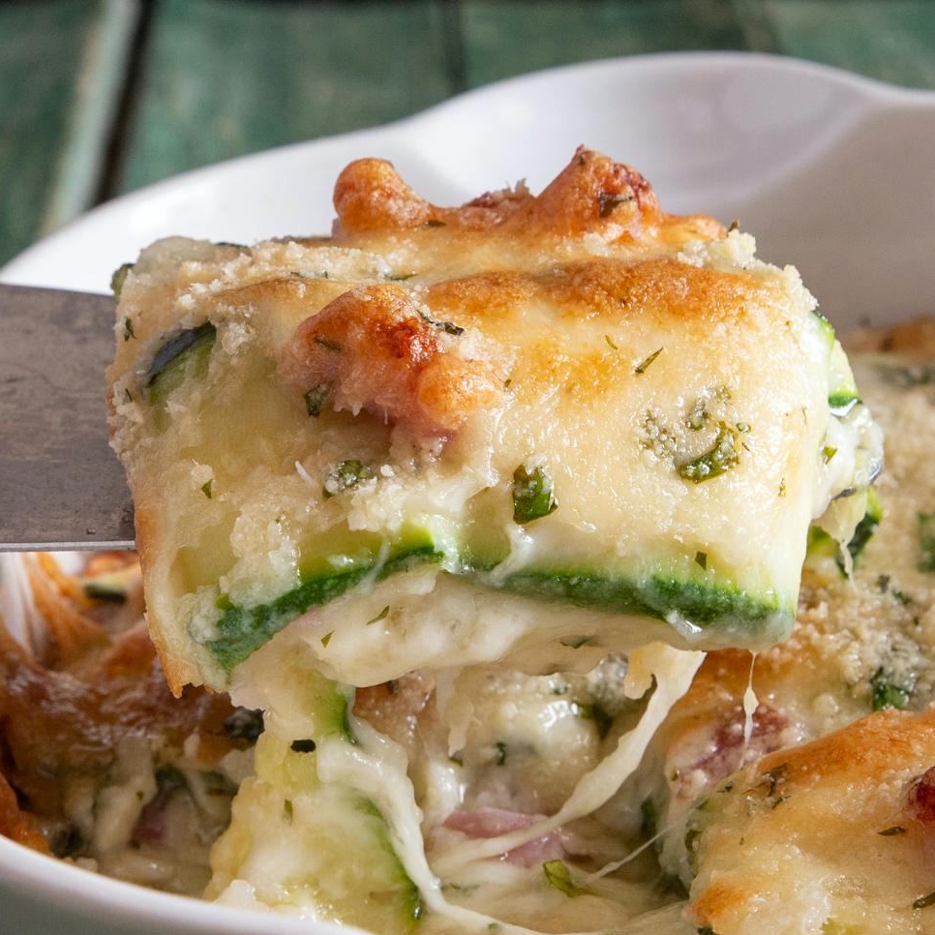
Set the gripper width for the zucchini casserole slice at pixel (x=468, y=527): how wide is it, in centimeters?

Around 7.0cm

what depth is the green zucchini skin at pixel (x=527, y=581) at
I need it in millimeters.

Around 225mm

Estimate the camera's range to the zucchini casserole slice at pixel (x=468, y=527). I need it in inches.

Around 8.8in

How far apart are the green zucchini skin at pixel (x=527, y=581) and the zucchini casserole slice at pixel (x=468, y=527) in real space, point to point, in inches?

Around 0.3in

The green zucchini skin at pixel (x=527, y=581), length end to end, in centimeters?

Around 5.4cm

